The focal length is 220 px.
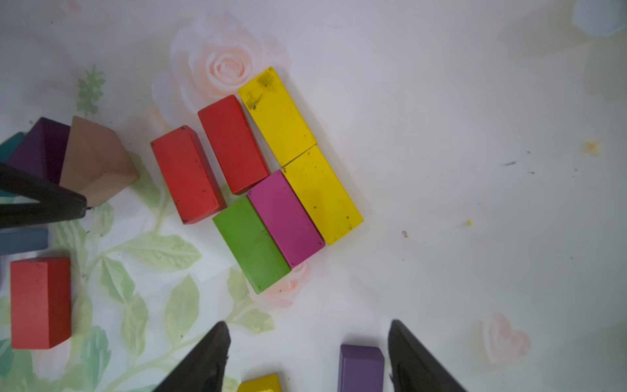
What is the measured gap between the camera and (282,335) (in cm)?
16.9

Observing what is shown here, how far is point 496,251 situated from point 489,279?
0.065 feet

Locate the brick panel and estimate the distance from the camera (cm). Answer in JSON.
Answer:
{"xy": [264, 183], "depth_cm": 15.4}

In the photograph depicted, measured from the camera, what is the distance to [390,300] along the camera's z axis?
166 millimetres

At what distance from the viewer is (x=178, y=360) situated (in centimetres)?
17.1

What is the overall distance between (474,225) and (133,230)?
262 millimetres

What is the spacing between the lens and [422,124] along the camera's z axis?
0.17 m

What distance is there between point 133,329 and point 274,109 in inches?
7.57

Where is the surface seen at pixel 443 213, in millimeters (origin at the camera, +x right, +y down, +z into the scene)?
(102, 6, 165)

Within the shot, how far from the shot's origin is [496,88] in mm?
164

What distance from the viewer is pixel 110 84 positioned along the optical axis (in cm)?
17.3

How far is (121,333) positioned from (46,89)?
0.19m

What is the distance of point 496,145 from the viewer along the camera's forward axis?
6.45 inches

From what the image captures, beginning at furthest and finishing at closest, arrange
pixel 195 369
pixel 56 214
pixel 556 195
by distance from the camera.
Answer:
pixel 556 195 → pixel 56 214 → pixel 195 369

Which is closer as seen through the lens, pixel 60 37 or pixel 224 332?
pixel 224 332

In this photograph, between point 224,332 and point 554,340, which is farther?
point 554,340

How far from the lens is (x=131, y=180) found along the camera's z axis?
16.7 centimetres

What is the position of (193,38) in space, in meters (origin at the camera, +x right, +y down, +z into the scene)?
(-0.089, -0.121, 0.171)
